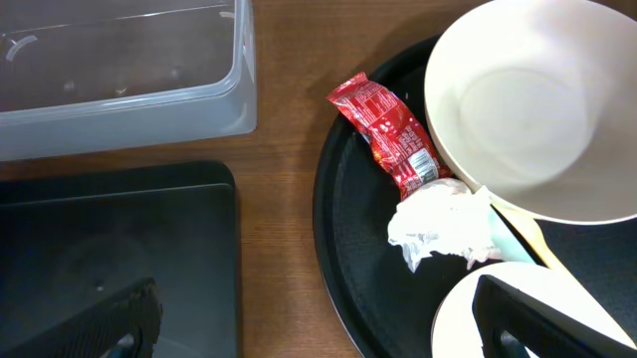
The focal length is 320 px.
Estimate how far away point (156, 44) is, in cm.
35.4
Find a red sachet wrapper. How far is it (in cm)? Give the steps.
Pixel: (374, 109)
Edges: (350, 80), (426, 181)
Size in pixels = √((426 - 350)² + (181 - 80)²) = 126 px
Real size ≈ 11.0 cm
Distance from the camera = focal length × real size / size in pixels = 320 × 11.0 / 126 = 27.9 cm
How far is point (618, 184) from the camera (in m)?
0.259
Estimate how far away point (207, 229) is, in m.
0.287
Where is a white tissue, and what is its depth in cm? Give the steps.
Pixel: (439, 223)
Edges: (389, 236), (488, 217)
Size in pixels = √((488 - 389)² + (236 - 217)²) = 101 px
Real size ≈ 7.6 cm
Distance from the camera = focal length × real size / size in pixels = 320 × 7.6 / 101 = 24.1 cm
